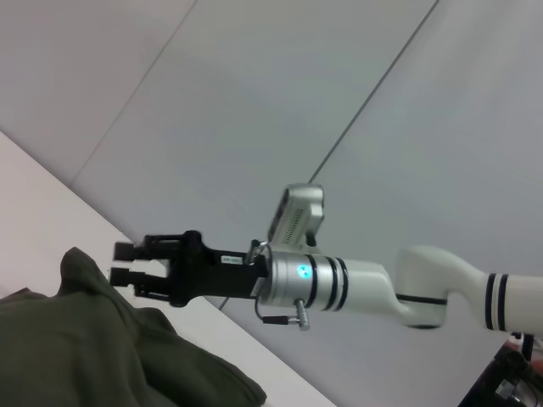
real distance pixel x=69, y=205 to pixel x=248, y=239 = 30.9 cm.
real distance pixel x=404, y=374 to pixel x=436, y=13 = 58.9 cm.
real distance pixel x=447, y=69 to pixel x=235, y=307 = 53.0 cm.
pixel x=404, y=374 depth (from camera) = 82.6 cm.
